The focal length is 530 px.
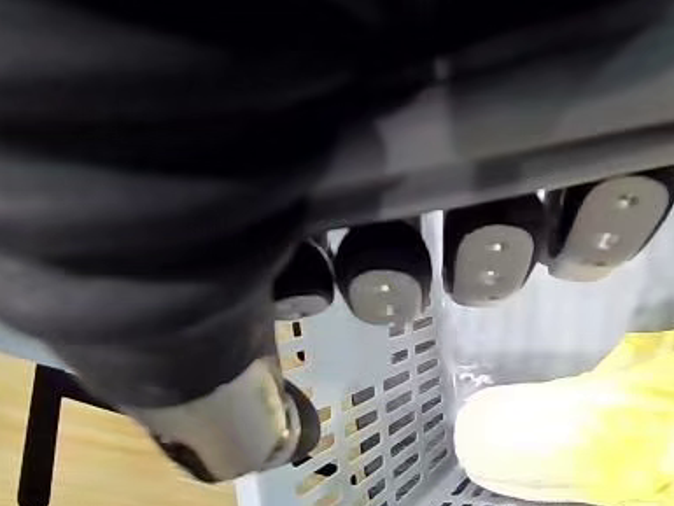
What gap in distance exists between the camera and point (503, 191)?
7.0cm

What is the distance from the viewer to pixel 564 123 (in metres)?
0.061

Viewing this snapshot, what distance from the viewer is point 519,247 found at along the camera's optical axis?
0.304ft

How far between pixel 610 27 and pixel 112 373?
0.072 m

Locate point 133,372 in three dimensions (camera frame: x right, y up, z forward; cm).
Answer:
(-2.6, -1.6, 7.1)

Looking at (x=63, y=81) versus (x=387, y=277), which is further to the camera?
(x=387, y=277)

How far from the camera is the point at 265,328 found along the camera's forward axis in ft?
0.258

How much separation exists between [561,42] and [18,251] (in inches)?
2.39

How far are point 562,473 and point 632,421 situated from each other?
0.160ft

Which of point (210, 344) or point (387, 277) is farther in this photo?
point (387, 277)

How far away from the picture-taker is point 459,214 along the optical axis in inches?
3.60

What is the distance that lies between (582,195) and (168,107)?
0.065 metres

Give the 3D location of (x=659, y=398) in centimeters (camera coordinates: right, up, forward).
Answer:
(17.6, -7.9, 26.7)

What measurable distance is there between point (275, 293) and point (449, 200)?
5.0 cm

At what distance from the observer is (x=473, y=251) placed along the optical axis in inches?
3.75

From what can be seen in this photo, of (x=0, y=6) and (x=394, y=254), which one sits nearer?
(x=0, y=6)

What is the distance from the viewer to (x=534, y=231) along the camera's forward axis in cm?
9.1

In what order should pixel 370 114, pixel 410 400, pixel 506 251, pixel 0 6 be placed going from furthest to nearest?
pixel 410 400 → pixel 506 251 → pixel 370 114 → pixel 0 6

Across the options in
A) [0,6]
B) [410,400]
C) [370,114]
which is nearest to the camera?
[0,6]

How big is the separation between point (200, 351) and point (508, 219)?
53 mm

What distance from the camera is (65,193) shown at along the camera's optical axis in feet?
0.175

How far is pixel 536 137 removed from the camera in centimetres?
6.2

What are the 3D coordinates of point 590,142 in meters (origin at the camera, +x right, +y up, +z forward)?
(0.030, 0.013, 0.062)
